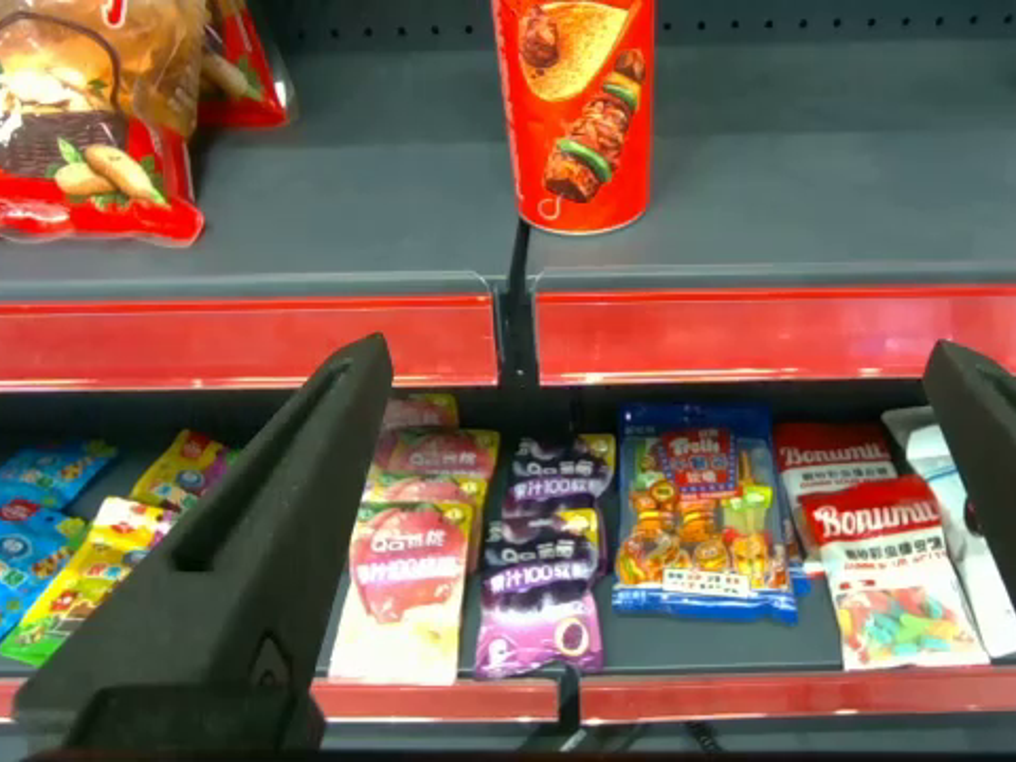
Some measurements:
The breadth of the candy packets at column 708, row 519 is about 15.6 cm.
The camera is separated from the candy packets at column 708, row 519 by 65.1 cm.
